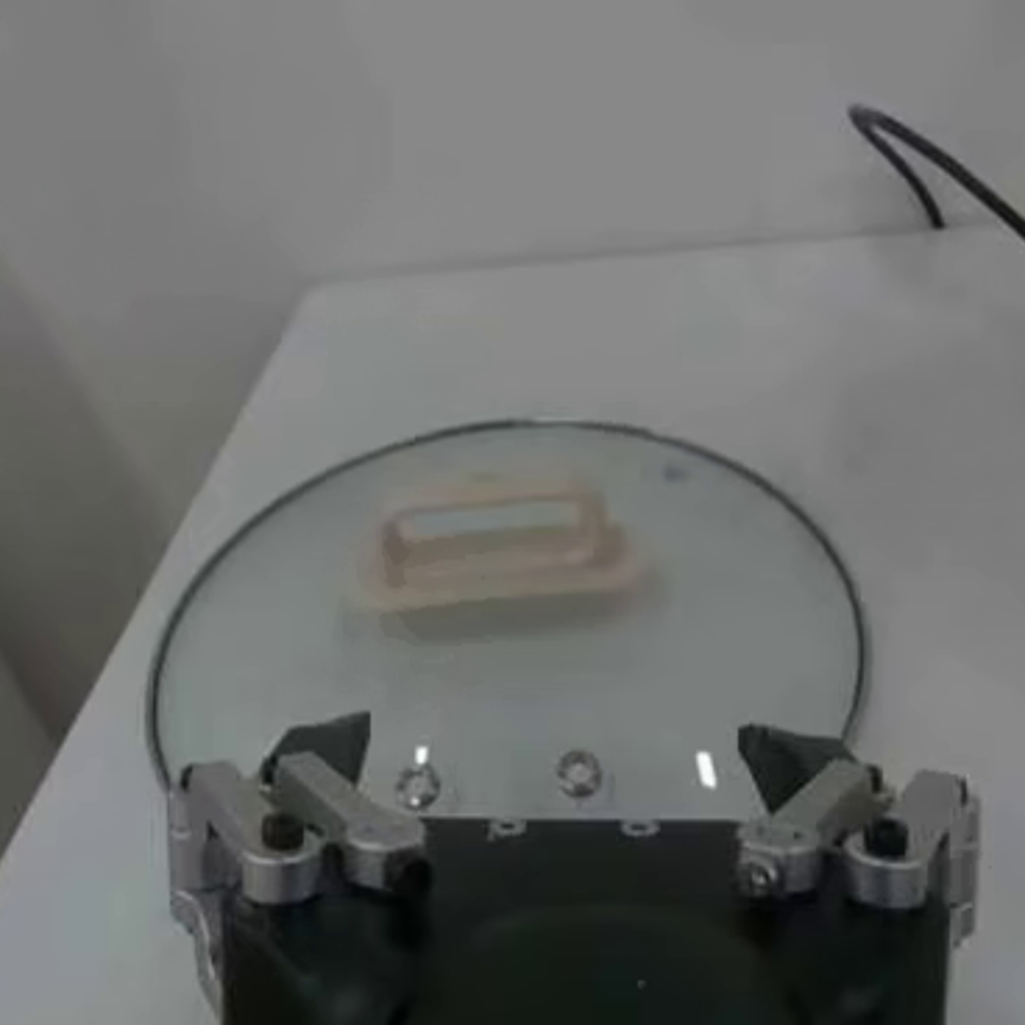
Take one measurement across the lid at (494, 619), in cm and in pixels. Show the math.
Physical span ~ 28.3 cm
Edge pixels: (178, 608), (862, 632)
Span in pixels = sqrt((862 - 178)**2 + (632 - 608)**2) = 684 px
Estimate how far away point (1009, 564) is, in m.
0.377
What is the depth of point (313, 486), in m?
0.457
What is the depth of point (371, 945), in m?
0.134
